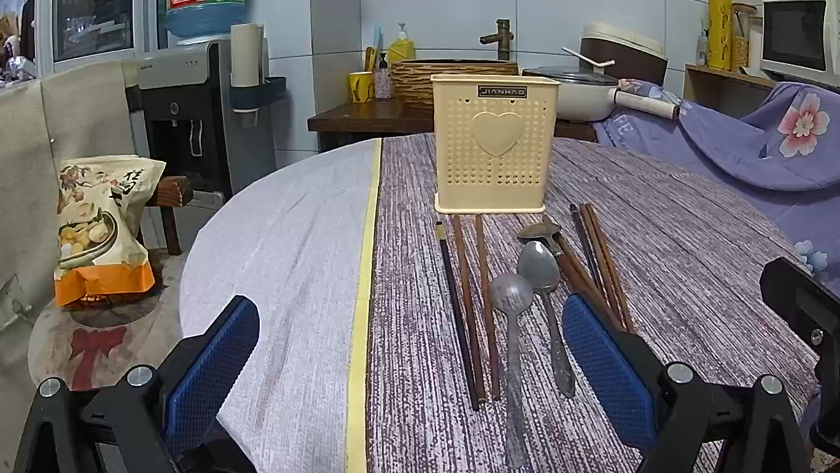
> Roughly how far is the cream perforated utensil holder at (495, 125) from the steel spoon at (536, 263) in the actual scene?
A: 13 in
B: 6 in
B
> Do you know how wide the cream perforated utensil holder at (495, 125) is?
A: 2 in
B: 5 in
B
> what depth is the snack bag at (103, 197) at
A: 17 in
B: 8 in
A
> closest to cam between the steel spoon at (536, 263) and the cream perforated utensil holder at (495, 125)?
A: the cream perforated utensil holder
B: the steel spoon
B
